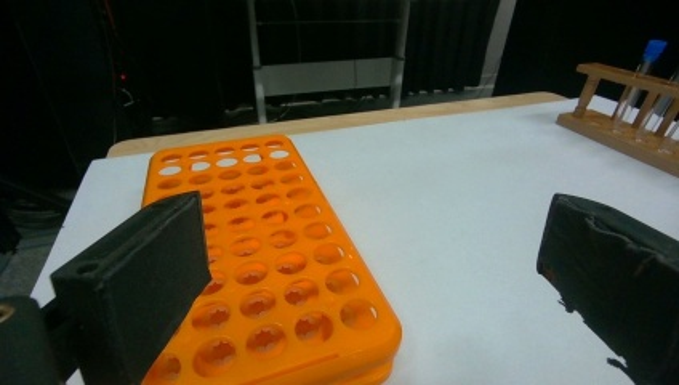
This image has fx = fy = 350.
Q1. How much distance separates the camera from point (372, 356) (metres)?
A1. 0.157 metres

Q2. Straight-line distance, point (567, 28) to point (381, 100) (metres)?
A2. 1.268 metres

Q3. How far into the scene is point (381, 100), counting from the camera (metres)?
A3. 2.345 metres

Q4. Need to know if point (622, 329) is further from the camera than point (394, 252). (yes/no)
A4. no

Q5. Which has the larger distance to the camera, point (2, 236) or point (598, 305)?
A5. point (2, 236)

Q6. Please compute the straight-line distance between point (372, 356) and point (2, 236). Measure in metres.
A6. 1.459 metres

